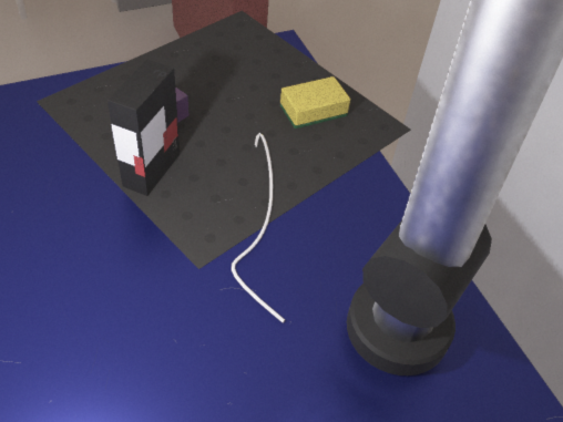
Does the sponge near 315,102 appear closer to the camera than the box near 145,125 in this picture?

nope

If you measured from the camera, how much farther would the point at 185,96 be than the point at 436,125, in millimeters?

426 millimeters

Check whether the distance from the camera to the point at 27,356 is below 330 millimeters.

nope

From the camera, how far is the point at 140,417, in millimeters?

657 millimeters

